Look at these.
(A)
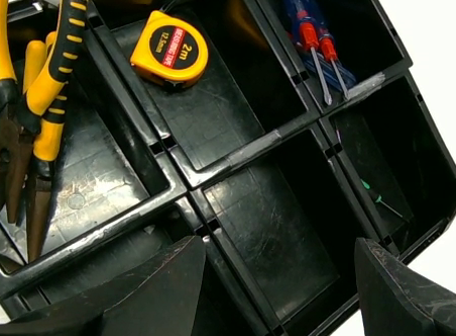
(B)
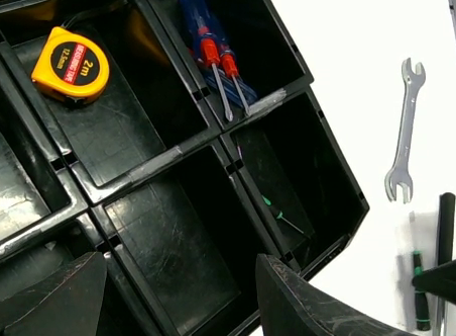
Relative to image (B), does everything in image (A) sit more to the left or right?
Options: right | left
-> right
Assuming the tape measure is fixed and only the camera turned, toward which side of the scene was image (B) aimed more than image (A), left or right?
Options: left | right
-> right
